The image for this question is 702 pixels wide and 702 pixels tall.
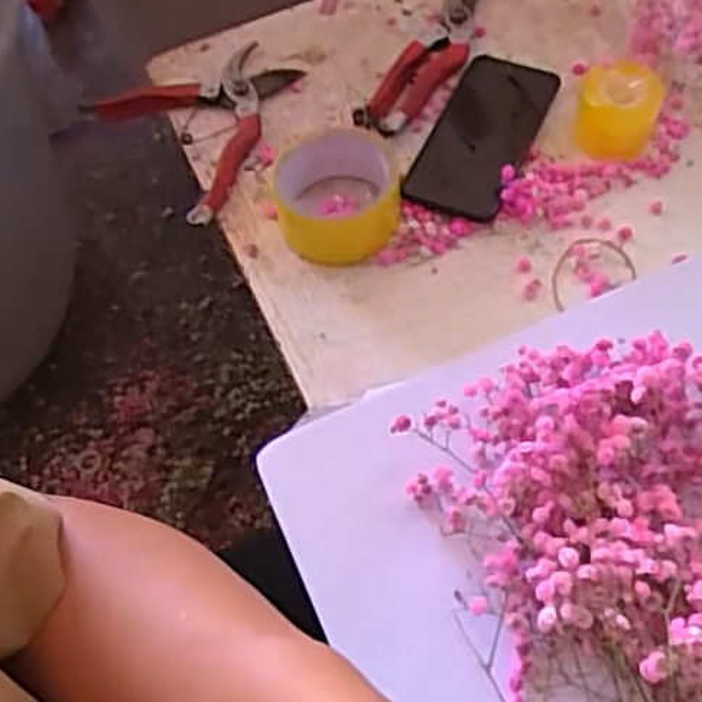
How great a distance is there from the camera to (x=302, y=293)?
2.108ft

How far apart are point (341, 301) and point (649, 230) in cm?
23.3

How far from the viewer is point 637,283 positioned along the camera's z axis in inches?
24.21

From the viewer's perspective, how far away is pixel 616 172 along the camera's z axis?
0.672 metres

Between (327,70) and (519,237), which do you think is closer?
(519,237)

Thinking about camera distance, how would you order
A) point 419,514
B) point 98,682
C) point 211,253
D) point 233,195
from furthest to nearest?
point 211,253, point 233,195, point 419,514, point 98,682

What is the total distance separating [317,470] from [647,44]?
0.432m

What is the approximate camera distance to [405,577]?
54.5 cm

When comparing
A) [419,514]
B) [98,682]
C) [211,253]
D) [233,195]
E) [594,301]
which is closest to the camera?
[98,682]

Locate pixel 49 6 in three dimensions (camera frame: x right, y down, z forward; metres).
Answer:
(-0.642, -0.735, 1.871)

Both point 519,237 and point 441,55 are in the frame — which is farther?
point 441,55

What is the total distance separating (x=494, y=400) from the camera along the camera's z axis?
558 mm

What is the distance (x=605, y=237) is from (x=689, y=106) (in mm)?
157

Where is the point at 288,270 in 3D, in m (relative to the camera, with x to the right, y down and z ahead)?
(-0.047, -0.060, 0.659)

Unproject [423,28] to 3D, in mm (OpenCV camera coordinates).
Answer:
(64, -283, 772)

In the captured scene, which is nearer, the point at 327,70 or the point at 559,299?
the point at 559,299

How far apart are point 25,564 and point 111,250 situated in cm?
123.1

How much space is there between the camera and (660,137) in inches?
27.12

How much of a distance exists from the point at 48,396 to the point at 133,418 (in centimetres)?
14.3

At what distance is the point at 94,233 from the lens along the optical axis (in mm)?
1520

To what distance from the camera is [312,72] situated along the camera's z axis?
74.7 centimetres

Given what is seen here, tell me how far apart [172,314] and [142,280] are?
0.325ft

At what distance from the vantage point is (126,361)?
138.5cm
